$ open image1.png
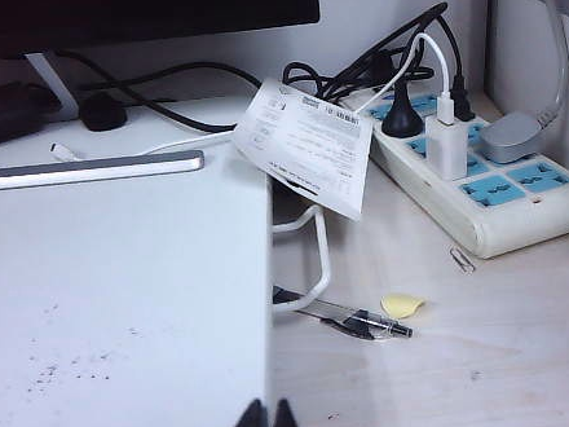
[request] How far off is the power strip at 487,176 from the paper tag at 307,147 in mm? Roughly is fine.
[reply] 135 millimetres
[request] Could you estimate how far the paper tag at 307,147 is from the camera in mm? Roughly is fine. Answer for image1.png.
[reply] 447 millimetres
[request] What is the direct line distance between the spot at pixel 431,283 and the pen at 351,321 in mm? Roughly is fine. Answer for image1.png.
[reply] 63 millimetres
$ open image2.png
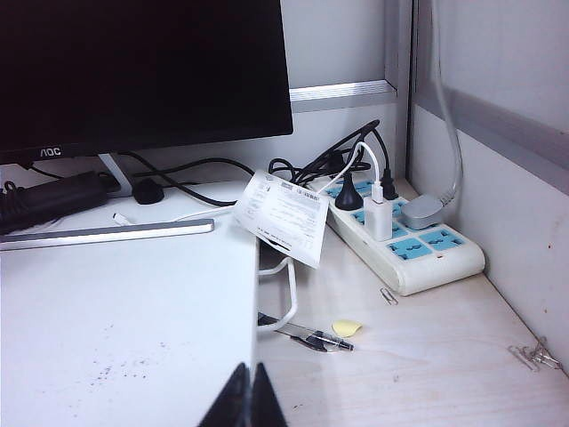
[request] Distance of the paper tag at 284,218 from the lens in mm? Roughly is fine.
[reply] 454 millimetres
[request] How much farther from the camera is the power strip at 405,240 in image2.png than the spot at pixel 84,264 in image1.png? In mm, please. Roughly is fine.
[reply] 82 millimetres
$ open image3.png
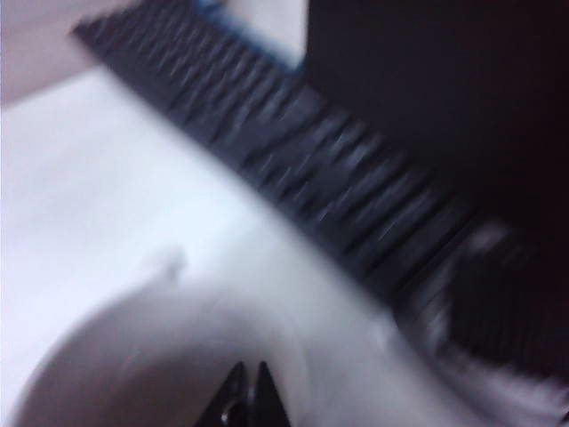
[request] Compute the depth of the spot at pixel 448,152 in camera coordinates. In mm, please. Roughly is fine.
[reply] 203 millimetres
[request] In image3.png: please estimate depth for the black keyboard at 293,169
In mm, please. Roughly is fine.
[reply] 301 millimetres
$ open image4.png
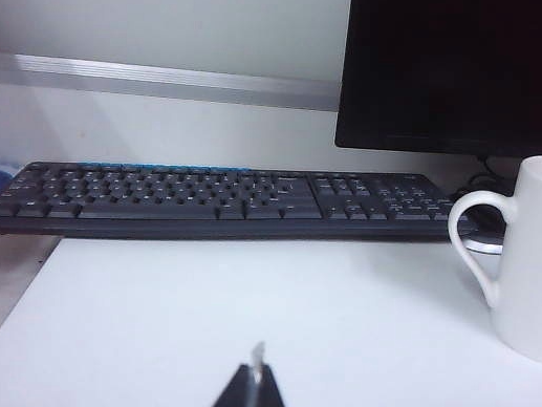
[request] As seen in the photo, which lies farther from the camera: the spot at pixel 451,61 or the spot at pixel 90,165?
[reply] the spot at pixel 90,165
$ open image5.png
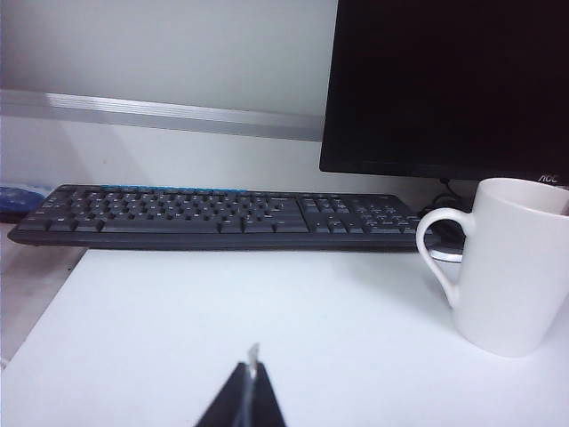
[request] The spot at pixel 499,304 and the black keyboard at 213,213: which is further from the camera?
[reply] the black keyboard at 213,213
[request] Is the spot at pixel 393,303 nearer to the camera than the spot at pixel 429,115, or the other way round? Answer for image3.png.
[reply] the spot at pixel 429,115
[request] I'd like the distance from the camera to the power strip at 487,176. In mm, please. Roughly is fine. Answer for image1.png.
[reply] 419 millimetres
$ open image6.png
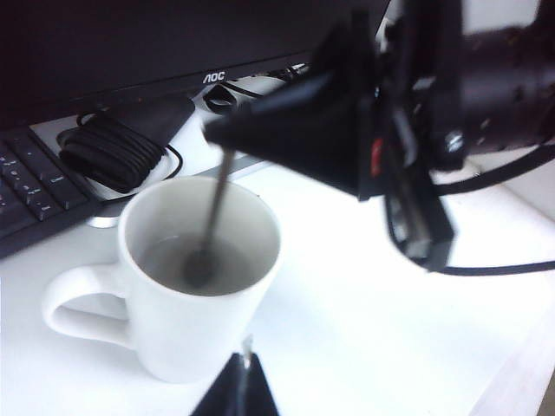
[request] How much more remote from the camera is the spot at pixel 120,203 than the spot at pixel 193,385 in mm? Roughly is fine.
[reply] 70 millimetres
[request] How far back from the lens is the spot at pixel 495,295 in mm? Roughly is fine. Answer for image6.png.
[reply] 406 millimetres
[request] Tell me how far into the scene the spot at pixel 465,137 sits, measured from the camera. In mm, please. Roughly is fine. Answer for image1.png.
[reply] 416 millimetres
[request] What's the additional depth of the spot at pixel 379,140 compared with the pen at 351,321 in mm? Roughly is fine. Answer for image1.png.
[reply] 140 millimetres
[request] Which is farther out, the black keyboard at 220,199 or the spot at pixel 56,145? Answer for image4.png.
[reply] the spot at pixel 56,145
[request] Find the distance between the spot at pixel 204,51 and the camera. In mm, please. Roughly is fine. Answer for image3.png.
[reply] 395 millimetres
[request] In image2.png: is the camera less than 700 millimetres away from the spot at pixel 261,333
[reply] yes
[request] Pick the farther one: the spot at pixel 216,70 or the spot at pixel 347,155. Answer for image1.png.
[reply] the spot at pixel 216,70
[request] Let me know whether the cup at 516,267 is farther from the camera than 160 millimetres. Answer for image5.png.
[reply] yes
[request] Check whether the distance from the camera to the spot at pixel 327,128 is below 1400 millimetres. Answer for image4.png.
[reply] yes
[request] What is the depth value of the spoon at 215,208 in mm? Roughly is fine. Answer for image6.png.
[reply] 231 millimetres
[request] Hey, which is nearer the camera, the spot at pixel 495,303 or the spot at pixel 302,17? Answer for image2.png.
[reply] the spot at pixel 495,303
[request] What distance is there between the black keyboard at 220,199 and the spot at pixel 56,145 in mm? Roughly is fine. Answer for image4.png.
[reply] 287 millimetres
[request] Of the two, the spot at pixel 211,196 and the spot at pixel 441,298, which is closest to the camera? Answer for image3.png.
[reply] the spot at pixel 441,298
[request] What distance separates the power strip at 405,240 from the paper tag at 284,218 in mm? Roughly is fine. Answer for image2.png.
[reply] 132 millimetres
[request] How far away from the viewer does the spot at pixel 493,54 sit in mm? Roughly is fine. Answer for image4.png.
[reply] 410 millimetres
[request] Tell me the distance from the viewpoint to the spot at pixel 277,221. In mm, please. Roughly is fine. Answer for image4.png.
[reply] 417 millimetres
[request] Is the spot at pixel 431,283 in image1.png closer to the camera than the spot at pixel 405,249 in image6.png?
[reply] no
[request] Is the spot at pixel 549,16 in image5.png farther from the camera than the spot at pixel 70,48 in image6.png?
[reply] yes
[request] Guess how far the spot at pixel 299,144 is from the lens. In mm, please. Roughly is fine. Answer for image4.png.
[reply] 616 millimetres
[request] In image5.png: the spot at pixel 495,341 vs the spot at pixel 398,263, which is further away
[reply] the spot at pixel 398,263
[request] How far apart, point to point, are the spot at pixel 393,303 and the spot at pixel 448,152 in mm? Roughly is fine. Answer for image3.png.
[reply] 95 millimetres
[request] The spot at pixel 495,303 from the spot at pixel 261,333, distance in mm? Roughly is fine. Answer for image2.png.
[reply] 222 millimetres
